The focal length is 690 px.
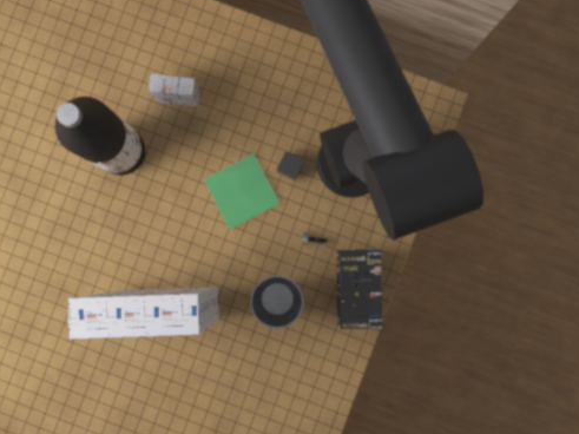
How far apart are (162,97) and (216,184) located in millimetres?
179

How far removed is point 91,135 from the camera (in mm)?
982

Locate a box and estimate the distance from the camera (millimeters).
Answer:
(359, 289), 1165 millimeters

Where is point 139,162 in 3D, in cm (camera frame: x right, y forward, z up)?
(-26.6, 122.4, 9.7)

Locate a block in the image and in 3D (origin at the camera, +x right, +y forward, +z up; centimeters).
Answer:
(290, 165), at (0.2, 120.9, 8.9)

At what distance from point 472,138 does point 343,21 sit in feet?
4.137

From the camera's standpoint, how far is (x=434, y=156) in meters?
0.742

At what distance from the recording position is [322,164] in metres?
1.212

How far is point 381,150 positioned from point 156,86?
53.4 cm

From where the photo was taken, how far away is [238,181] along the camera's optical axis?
1239 mm

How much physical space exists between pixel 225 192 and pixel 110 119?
0.952 ft

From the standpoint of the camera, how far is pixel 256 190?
1238mm

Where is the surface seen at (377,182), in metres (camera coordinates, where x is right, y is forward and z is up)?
(0.094, 0.740, 0.037)

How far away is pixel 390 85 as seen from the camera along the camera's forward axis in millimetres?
780

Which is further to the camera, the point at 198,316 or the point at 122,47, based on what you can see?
the point at 122,47

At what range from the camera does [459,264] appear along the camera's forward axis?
1.959 m

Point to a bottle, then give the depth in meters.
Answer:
(99,136), 0.994 meters

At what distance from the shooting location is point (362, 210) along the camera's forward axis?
48.90 inches
